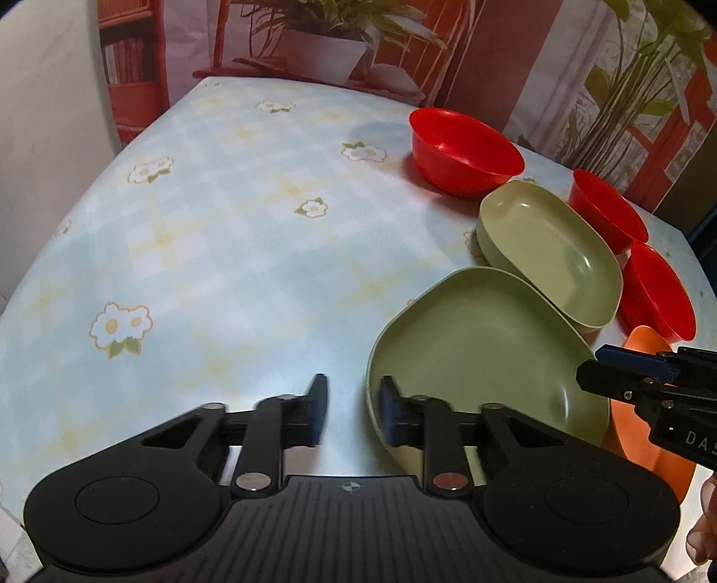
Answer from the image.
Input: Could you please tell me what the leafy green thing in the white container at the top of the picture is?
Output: A potted plant.
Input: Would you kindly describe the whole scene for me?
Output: A table with a pale blue and yellow checked covering, decorated with white flowers, holds several red, green and orange dishes gathered toward the right. Black gripper parts reach in from the bottom, and another dark mechanical part is at the right edge. Behind the table is a backdrop showing plants and reddish furniture.
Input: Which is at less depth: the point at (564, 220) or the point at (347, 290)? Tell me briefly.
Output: The point at (347, 290) is closer.
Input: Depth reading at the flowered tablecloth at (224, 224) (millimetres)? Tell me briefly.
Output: That's 217 millimetres.
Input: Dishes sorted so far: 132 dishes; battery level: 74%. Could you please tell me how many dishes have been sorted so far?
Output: So far, 132 dishes have been sorted.
